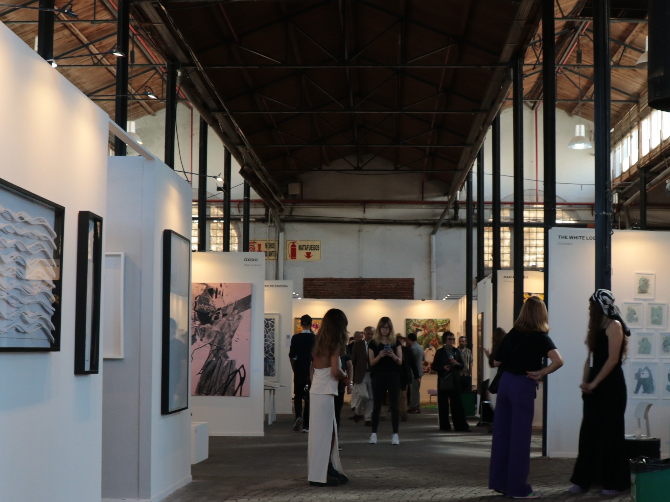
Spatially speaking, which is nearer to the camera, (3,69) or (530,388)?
(3,69)

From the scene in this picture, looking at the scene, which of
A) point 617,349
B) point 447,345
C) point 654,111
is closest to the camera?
point 617,349

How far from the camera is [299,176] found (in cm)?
3281

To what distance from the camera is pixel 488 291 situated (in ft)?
68.4

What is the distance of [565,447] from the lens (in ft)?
41.1

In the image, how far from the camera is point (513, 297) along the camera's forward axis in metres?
19.2

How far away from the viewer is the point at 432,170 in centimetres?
2950

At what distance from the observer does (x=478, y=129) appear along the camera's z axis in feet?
76.4

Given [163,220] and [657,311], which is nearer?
[163,220]

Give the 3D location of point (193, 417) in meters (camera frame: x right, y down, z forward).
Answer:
(-1.96, 2.31, 15.49)

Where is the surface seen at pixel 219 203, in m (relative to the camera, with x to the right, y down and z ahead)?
(-3.25, -1.33, 31.87)

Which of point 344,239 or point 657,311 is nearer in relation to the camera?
point 657,311

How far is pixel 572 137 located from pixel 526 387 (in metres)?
19.4

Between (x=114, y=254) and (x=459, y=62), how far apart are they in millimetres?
12358

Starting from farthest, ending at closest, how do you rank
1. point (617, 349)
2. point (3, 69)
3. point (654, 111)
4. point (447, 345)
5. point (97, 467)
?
point (654, 111) > point (447, 345) > point (617, 349) > point (97, 467) > point (3, 69)

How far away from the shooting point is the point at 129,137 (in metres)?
7.93

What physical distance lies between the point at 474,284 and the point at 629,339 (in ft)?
47.6

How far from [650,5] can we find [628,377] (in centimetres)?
415

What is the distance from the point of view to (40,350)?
584cm

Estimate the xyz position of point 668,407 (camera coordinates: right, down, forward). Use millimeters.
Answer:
(3574, 1685, 11966)

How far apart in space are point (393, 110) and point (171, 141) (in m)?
5.22

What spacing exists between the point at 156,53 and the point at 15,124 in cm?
1702

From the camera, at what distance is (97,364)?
7062 mm
